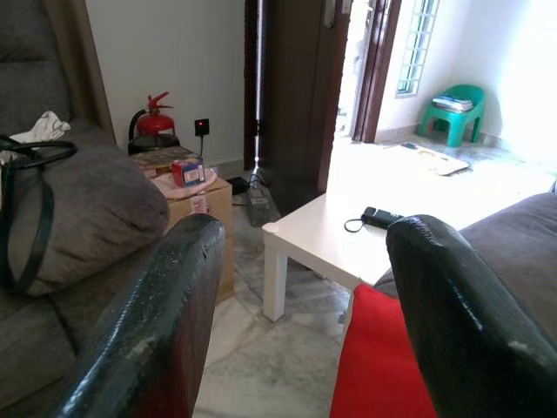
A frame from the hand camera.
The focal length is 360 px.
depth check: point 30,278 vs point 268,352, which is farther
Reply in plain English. The farther one is point 268,352.
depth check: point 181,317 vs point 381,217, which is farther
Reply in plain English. The farther one is point 381,217.
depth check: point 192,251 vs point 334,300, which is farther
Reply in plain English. The farther one is point 334,300.
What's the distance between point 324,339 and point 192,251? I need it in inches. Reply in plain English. It's about 41.9 inches.
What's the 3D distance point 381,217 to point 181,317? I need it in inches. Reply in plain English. Looks like 38.1 inches.
